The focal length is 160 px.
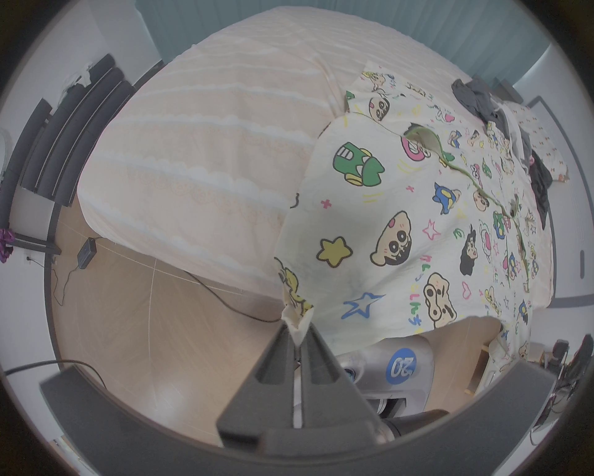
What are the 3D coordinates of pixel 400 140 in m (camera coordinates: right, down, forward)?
(0.110, -0.103, 0.136)

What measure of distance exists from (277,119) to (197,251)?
0.568 feet

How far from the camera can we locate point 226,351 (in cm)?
49.8

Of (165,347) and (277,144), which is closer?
(277,144)

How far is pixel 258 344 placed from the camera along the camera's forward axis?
0.512 metres

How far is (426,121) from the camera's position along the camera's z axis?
0.555ft

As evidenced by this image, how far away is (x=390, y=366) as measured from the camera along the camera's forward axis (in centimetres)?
27.7

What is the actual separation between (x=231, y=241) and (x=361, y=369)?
37.2cm

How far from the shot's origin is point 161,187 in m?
0.141

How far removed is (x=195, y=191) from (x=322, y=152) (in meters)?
0.129

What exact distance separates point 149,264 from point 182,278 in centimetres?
19.5

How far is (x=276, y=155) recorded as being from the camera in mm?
151

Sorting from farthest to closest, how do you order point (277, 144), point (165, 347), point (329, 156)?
1. point (165, 347)
2. point (277, 144)
3. point (329, 156)

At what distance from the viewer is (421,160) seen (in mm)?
135

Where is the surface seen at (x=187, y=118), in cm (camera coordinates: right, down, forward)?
(-14.9, -16.3, 16.0)

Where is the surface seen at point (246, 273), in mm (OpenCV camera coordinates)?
(-50, 35, 155)

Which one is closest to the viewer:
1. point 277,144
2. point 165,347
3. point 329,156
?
point 329,156

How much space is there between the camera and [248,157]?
149 mm

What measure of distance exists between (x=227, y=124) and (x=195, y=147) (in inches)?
1.86

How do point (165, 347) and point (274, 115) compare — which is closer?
point (274, 115)

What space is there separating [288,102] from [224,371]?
82.5cm

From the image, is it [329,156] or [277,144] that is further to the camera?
[277,144]

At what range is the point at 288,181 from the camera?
147 millimetres
